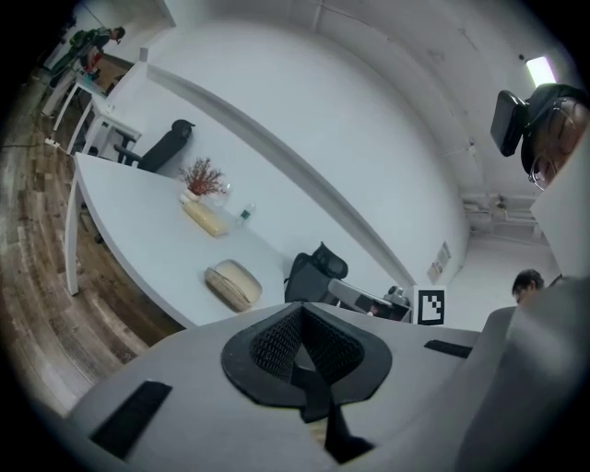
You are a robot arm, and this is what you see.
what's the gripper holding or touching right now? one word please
nothing
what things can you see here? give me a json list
["white table", "red plant", "beige pouch-like object", "yellowish object", "small bottle", "black chairs", "black and white square marker", "people", "wood-look floor", "ceiling light"]
If I'm looking through this camera, how far away is the point at [204, 220] in centimeters? Leave out the unit.
57
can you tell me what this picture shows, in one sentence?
a fisheye view from a gripper in a white-walled room, with a white table holding a red plant and a few small items, chairs beside it, and some people around.
